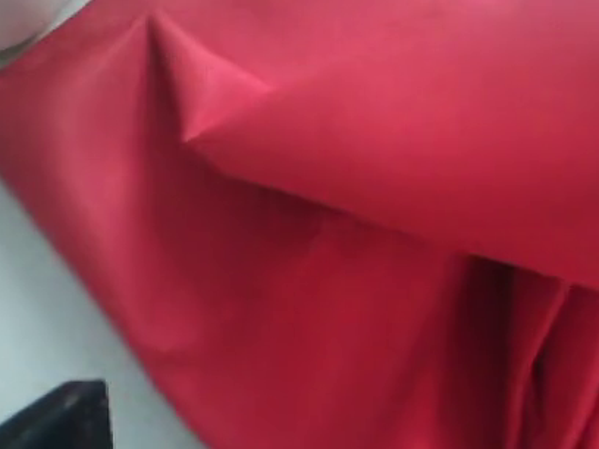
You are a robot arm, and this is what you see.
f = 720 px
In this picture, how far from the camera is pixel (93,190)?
About 0.335 metres from the camera.
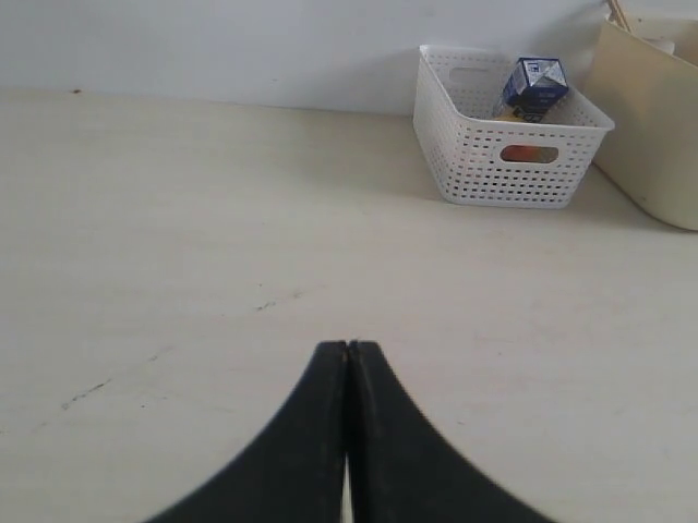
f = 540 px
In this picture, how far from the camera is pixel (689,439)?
About 0.320 metres from the camera.
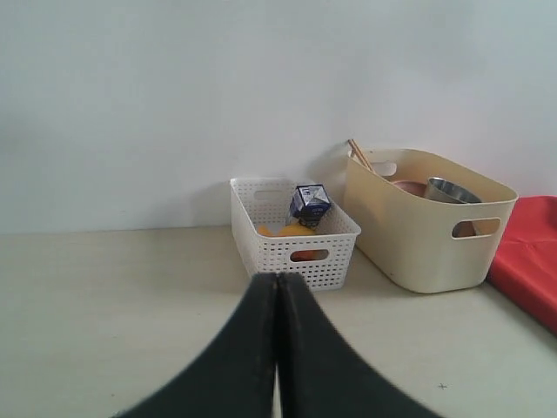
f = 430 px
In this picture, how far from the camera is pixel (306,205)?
About 0.621 metres from the camera.
